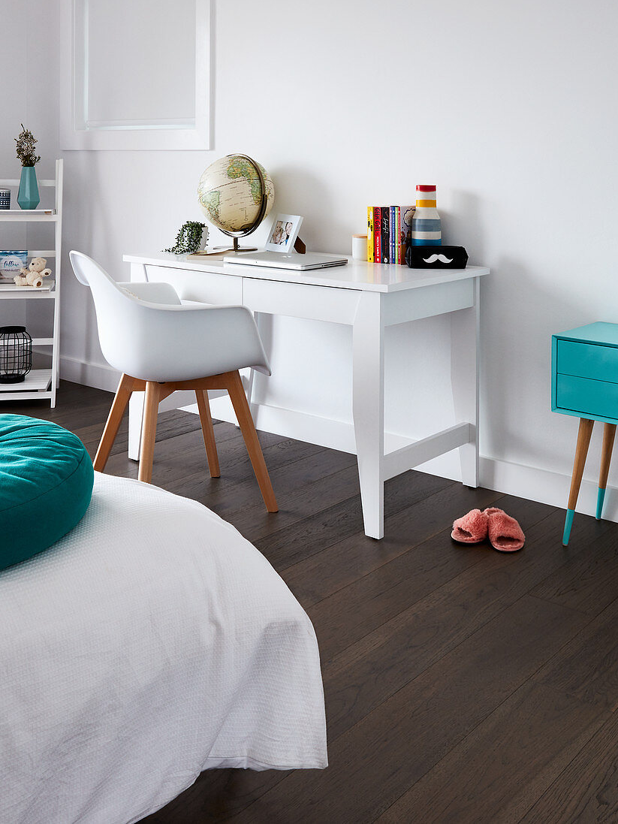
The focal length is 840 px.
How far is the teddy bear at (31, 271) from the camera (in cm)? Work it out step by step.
Edge pixels: (16, 285), (45, 258)
Actual span parallel to the image plane ≈ 17.0 cm
Apparent span = √((45 − 16)² + (285 − 258)²) = 40 px
Depth = focal length × actual span / apparent span = 840 × 17.0 / 40 = 357.0 cm
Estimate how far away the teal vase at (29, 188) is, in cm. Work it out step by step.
Edge pixels: (28, 166), (28, 210)
Actual span parallel to the image plane ≈ 18.4 cm
Apparent span = 210 − 166 = 44 px
Depth = focal length × actual span / apparent span = 840 × 18.4 / 44 = 351.3 cm
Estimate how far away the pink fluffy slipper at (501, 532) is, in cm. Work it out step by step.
Edge pixels: (503, 510), (503, 552)
Actual span parallel to the image plane ≈ 11.3 cm
Apparent span = 552 − 510 = 42 px
Depth = focal length × actual span / apparent span = 840 × 11.3 / 42 = 226.0 cm
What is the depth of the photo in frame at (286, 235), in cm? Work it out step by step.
Edge pixels: (289, 214), (278, 252)
Actual span parallel to the image plane ≈ 13.4 cm
Apparent span = √((289 − 278)² + (252 − 214)²) = 40 px
Depth = focal length × actual span / apparent span = 840 × 13.4 / 40 = 281.4 cm
